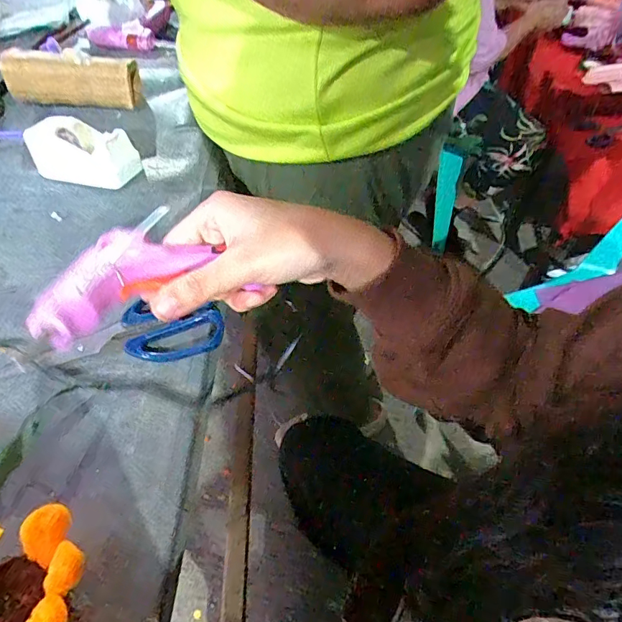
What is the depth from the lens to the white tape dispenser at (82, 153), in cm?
45.4
